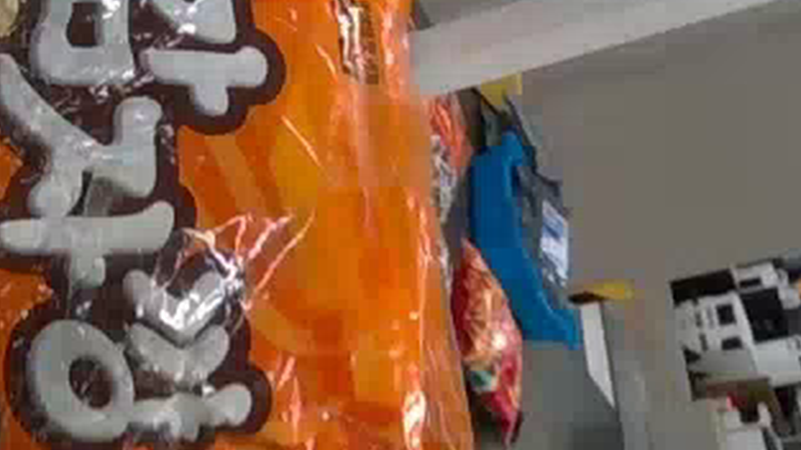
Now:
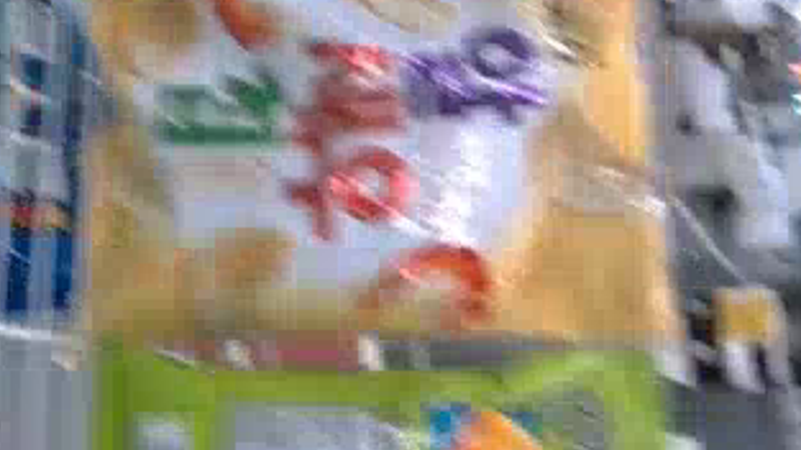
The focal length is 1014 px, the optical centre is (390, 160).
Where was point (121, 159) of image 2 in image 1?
out of view
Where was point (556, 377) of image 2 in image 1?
out of view
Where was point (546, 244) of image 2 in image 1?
out of view
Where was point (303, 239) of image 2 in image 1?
out of view
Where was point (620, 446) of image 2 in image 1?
out of view
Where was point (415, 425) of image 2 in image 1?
out of view
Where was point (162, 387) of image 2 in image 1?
out of view
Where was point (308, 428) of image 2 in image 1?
out of view
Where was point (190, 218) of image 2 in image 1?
out of view
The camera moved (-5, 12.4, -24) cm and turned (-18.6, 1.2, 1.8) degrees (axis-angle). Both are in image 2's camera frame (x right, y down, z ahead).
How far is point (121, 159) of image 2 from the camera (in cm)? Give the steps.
In image 1: out of view, so can't triangulate
Estimated depth ≈ 40.5 cm
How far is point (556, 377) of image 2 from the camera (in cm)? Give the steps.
In image 1: out of view, so can't triangulate
Estimated depth ≈ 38.5 cm
